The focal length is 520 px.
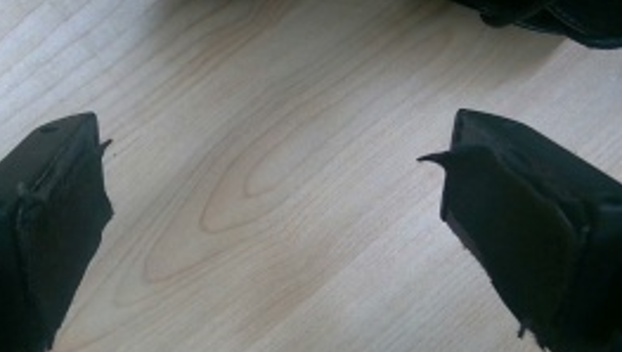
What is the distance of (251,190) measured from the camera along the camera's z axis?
202 millimetres

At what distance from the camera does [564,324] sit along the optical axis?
0.266 ft

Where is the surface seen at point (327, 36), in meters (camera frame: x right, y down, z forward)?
(0.006, -0.056, 0.207)

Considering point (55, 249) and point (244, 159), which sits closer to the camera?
point (55, 249)

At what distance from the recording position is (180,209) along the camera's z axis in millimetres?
198

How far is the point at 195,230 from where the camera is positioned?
7.84 inches

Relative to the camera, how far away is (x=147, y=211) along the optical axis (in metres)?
0.196

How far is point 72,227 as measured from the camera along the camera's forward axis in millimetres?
86

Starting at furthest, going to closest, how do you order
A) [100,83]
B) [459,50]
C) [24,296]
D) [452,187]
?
[459,50] → [100,83] → [452,187] → [24,296]

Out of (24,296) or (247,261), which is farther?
(247,261)

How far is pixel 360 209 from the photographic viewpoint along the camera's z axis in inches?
8.21

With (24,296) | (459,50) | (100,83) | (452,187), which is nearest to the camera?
(24,296)

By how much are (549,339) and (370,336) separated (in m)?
0.132

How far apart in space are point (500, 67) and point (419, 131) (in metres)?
0.042

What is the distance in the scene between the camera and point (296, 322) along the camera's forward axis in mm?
205

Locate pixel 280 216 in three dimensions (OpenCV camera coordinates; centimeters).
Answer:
(-1.3, 1.6, 20.4)

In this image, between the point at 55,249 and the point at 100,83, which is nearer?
the point at 55,249

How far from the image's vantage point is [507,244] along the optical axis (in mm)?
91

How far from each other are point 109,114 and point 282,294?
0.099m

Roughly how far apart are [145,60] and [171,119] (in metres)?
0.026

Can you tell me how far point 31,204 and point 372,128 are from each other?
15.5 cm

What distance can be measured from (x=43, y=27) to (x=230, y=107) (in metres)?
0.082

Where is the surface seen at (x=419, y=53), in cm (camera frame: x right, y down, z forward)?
(4.3, -5.0, 21.3)
